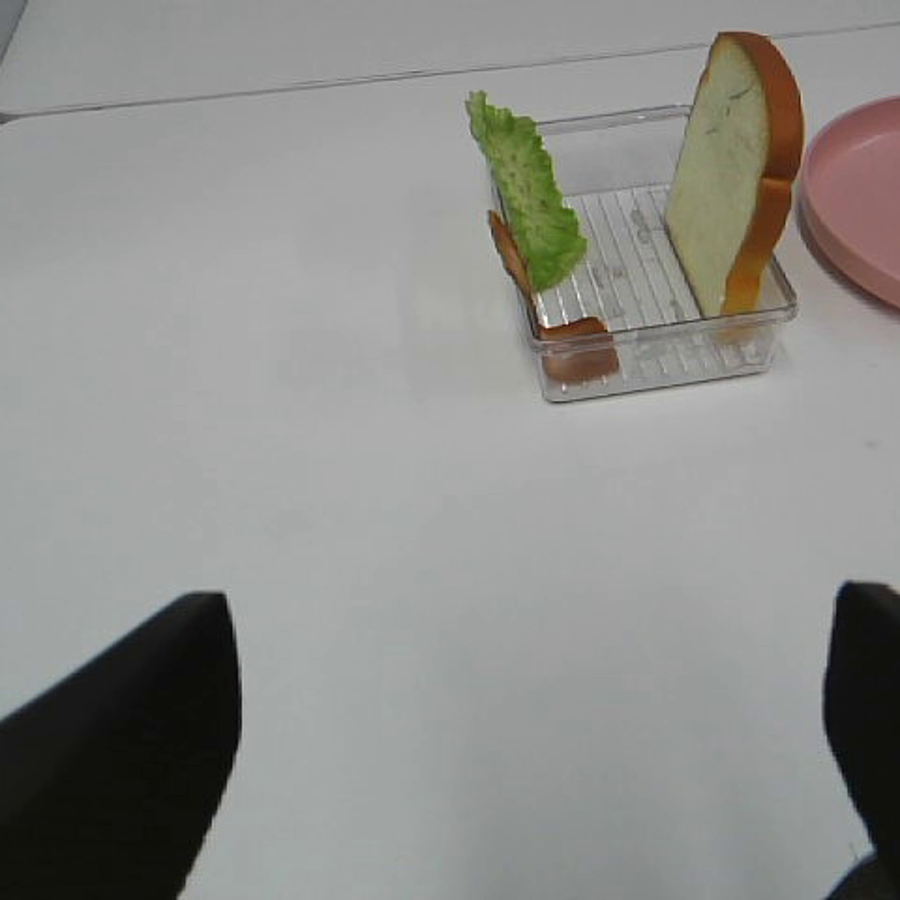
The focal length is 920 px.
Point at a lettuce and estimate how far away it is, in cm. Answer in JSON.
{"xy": [546, 233], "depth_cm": 50.3}
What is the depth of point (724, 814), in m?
0.344
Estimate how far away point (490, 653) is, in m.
0.388
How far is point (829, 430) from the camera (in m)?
0.464
